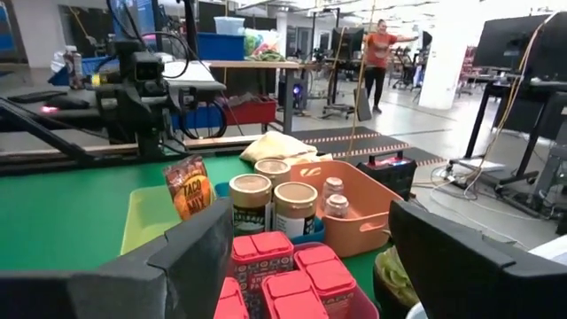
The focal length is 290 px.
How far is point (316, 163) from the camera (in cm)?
59.2
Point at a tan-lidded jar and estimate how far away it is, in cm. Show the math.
Pixel: (296, 194)
Edge pixels: (295, 182), (295, 236)
Span in the image = 236 - 182 = 54 px
True span ≈ 7.7 cm
Depth = focal length × true span / span in the image = 290 × 7.7 / 54 = 41.4 cm
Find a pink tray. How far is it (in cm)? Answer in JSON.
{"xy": [363, 301], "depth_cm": 28.7}
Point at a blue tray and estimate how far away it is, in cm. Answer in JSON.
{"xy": [315, 237], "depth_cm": 38.7}
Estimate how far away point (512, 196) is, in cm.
281.6
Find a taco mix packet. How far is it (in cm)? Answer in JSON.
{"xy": [188, 181], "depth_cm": 45.4}
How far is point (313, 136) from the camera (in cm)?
440.0
